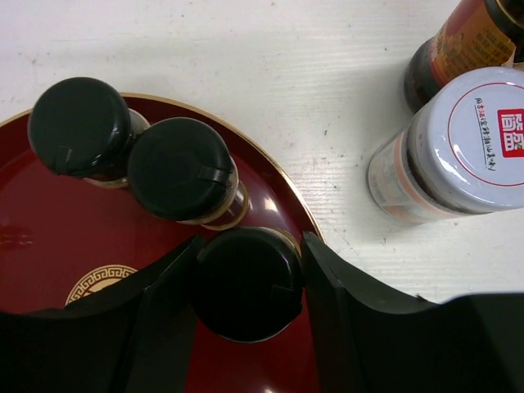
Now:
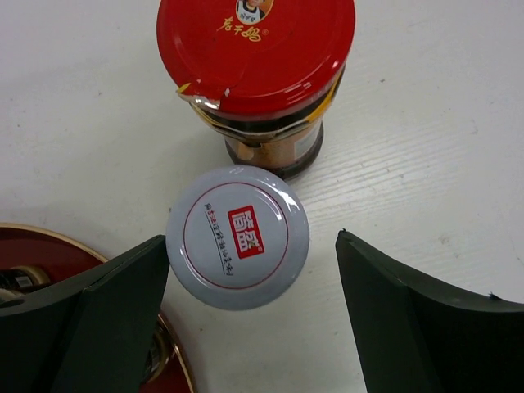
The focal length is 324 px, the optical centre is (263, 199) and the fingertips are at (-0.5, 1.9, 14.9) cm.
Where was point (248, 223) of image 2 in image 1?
[517, 126]
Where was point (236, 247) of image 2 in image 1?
[501, 145]
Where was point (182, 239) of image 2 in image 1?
[447, 126]
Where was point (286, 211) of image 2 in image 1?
out of view
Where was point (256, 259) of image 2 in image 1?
[520, 161]
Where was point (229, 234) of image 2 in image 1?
[496, 132]
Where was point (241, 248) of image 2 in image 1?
[506, 147]
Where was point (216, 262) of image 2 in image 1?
[479, 155]
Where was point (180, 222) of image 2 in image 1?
[447, 109]
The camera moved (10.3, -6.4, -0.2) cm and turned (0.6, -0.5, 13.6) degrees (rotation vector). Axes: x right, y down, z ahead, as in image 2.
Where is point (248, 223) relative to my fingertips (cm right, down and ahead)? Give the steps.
Same point in image 1: (517, 126)
Lens distortion: small
With the camera's turn undone = (517, 126) rotated by (-0.6, 0.5, -13.6) degrees = (497, 71)
Disparity in x = 497 - 248 = 249 px
Pixels from centre = 497 - 263 = 234 px
Depth = (focal length * move right - pixels from centre * move ahead) / disparity = (324 * 10.3 - 234 * (-0.2)) / 249 = (3337.2 - (-46.8)) / 249 = 3384 / 249 = 13.6 cm
Right of the camera = (x - centre x) * depth / focal length = (248 - 263) * 13.6 / 324 = -0.6 cm
Down from the camera = (y - centre y) * depth / focal length = (223 - 199) * 13.6 / 324 = 1.0 cm
Offset = (right, down, depth) - fingertips = (-0.6, 1.0, 13.6) - (-0.5, 1.9, 14.9) = (-0.1, -0.9, -1.3) cm
Between the fingers? maybe
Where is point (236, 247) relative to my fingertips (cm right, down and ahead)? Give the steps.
Same point in image 1: (501, 145)
Lens distortion: small
With the camera's turn undone = (501, 145) rotated by (-0.6, 0.5, -13.6) degrees = (486, 93)
Disparity in x = 486 - 236 = 250 px
Pixels from centre = 486 - 263 = 223 px
Depth = (focal length * move right - pixels from centre * move ahead) / disparity = (324 * 10.3 - 223 * (-0.2)) / 250 = (3337.2 - (-44.6)) / 250 = 3381.8 / 250 = 13.5 cm
Right of the camera = (x - centre x) * depth / focal length = (236 - 263) * 13.5 / 324 = -1.1 cm
Down from the camera = (y - centre y) * depth / focal length = (247 - 199) * 13.5 / 324 = 2.0 cm
Offset = (right, down, depth) - fingertips = (-1.1, 2.0, 13.5) - (-0.5, 1.9, 14.9) = (-0.6, 0.1, -1.4) cm
Between the fingers? maybe
